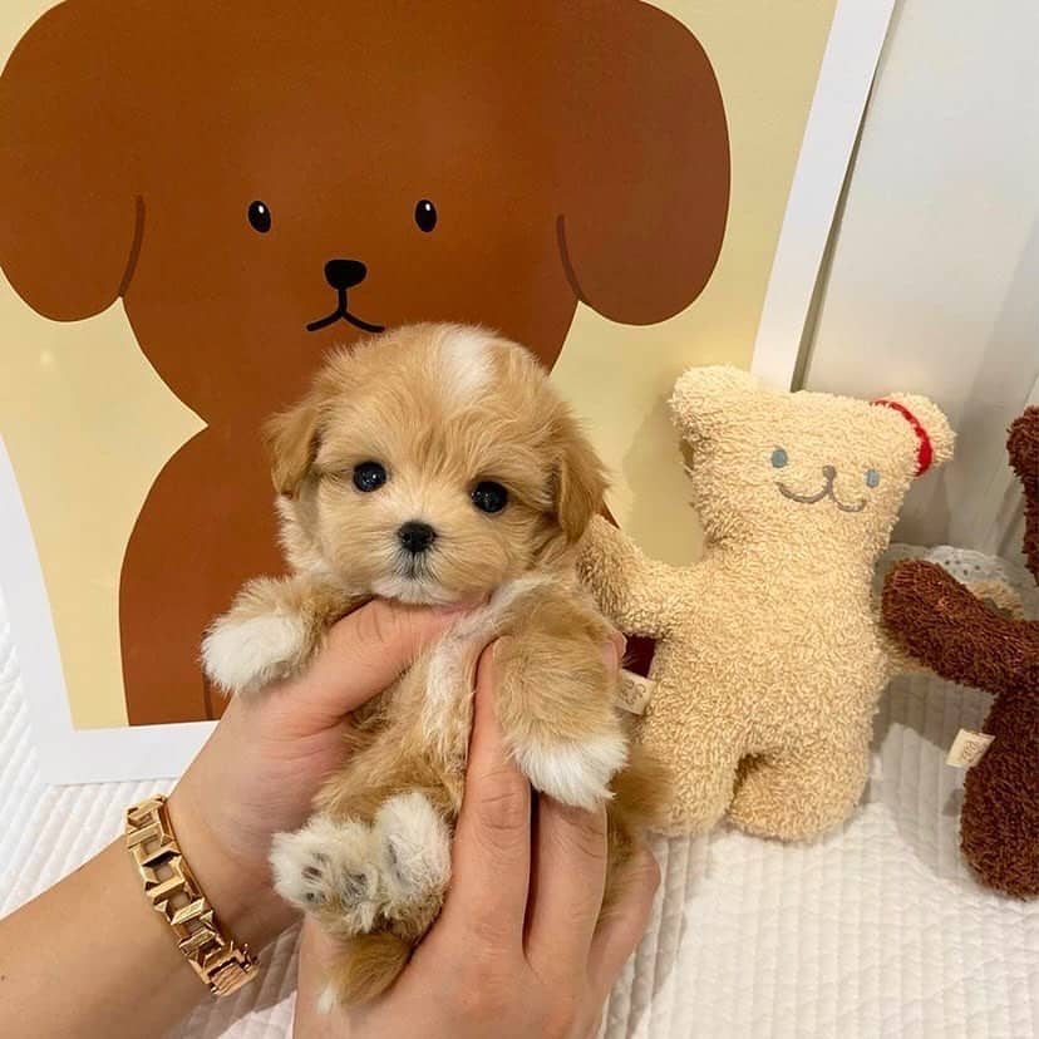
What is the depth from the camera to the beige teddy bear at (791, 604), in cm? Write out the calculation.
Edge pixels: (761, 381), (764, 838)
True size across the view ~ 15.9 cm
Size in the image = sqrt((764 - 761)**2 + (838 - 381)**2) = 457 px
Focal length ~ 940 px
Depth = focal length * true size / size in the image = 940 * 15.9 / 457 = 32.7 cm
